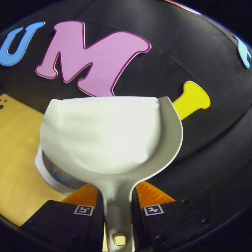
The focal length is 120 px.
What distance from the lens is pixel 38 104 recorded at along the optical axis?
14.48 inches

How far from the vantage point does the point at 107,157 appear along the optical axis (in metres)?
0.150

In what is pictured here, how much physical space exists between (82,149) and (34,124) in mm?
389

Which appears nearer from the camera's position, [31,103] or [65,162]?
[65,162]

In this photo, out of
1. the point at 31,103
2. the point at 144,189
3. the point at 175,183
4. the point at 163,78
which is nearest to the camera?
the point at 144,189

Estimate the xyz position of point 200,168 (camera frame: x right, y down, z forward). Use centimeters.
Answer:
(38.7, 24.2, 44.0)

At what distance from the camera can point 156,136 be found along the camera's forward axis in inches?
6.55

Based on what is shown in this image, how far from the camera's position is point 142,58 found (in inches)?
8.90

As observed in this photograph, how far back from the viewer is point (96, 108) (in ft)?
0.563

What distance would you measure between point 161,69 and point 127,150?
0.778ft

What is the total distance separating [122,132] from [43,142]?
0.370 feet

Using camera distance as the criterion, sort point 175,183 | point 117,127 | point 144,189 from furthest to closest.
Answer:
point 175,183 → point 117,127 → point 144,189

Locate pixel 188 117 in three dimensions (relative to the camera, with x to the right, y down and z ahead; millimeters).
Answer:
(221, -35, 349)

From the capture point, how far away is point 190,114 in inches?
13.37

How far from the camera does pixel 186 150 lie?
19.46 inches

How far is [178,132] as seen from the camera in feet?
0.486

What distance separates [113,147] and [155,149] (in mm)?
62

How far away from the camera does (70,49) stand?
20.5cm

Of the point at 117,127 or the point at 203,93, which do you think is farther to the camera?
the point at 203,93

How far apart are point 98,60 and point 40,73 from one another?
0.724ft

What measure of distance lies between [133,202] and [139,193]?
0.055ft

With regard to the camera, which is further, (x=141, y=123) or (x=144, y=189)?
(x=141, y=123)

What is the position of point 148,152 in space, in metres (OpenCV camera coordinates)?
(0.033, 0.043, 0.157)
